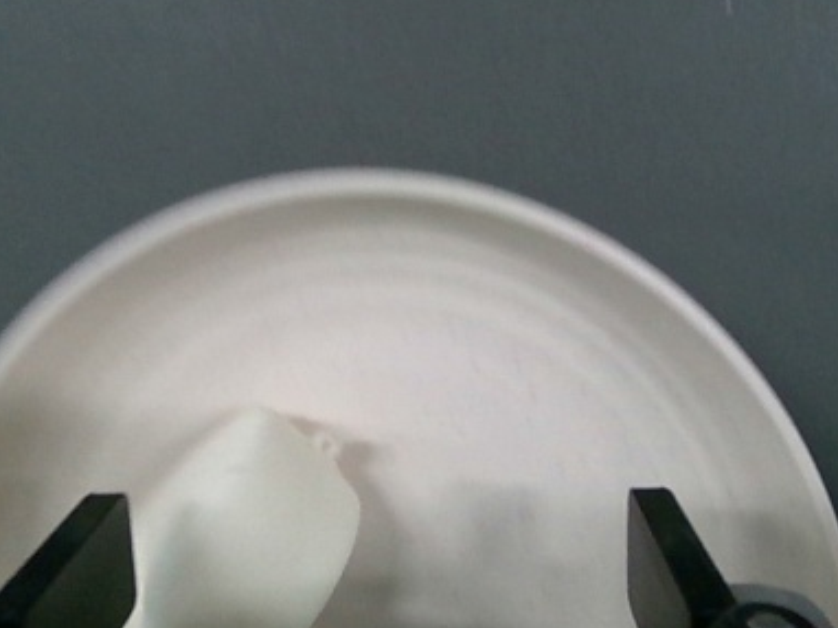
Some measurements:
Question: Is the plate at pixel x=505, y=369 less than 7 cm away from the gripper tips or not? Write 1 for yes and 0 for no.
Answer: 1

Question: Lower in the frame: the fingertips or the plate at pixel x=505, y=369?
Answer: the fingertips

